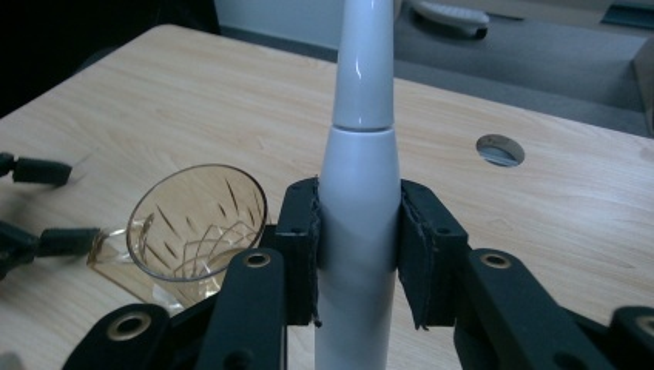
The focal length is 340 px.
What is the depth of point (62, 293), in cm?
26.0
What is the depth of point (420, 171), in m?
0.34
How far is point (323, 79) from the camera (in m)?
0.44
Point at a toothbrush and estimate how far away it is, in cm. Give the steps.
Location: (360, 225)
Endpoints: (318, 184), (400, 185)
Size in pixels = sqrt((400 - 318)**2 + (185 - 184)**2) = 82 px
Actual size ~ 2.1 cm
Distance from the camera = focal length * actual size / size in pixels = 340 * 2.1 / 82 = 8.7 cm
